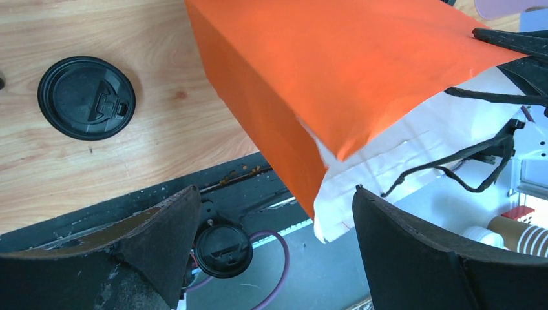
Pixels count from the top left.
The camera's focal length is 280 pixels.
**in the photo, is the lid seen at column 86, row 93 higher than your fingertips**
Yes.

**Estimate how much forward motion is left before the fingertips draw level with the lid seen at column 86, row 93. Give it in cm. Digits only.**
17.3

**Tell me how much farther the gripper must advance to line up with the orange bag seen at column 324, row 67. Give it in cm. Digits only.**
6.7

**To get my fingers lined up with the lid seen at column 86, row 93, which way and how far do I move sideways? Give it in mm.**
219 to the left

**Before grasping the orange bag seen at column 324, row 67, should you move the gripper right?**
Yes.

